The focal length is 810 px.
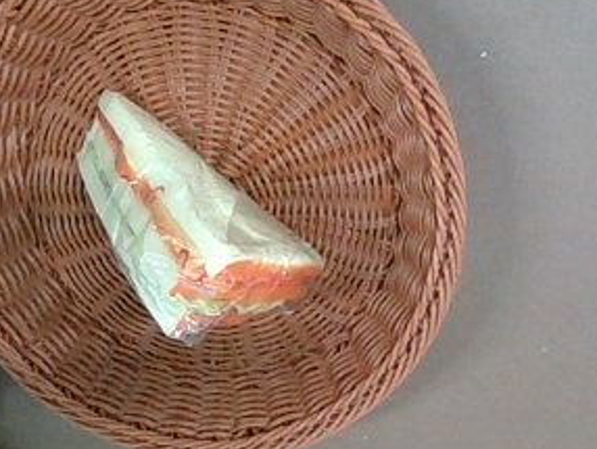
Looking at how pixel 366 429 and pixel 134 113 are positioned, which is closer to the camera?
pixel 134 113

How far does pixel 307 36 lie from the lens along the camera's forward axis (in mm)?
452

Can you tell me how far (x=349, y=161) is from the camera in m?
0.467

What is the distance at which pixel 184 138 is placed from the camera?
0.476 m

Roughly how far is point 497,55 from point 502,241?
10.7 cm

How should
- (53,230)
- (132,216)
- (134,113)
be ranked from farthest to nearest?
(53,230) > (134,113) > (132,216)

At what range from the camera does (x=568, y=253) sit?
1.535 ft

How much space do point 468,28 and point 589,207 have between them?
0.124 metres

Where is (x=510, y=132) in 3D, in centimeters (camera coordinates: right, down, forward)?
(12.2, -5.3, 45.9)

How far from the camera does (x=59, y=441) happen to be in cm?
54.9

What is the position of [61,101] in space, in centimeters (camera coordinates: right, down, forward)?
(-13.1, -6.8, 48.4)

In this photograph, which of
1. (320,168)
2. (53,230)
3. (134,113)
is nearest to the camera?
(134,113)

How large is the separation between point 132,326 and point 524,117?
0.266 metres

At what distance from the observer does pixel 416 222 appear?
44.6cm

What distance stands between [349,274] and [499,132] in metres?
0.120

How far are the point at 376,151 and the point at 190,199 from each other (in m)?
0.119

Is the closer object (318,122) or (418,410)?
(318,122)

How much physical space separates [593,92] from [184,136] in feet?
0.761

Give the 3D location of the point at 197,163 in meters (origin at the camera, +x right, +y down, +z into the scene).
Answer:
(-0.050, -0.030, 0.428)

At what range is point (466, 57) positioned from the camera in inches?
17.87

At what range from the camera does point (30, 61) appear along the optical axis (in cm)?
46.8

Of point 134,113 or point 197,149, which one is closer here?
point 134,113

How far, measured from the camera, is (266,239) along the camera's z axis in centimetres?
41.3
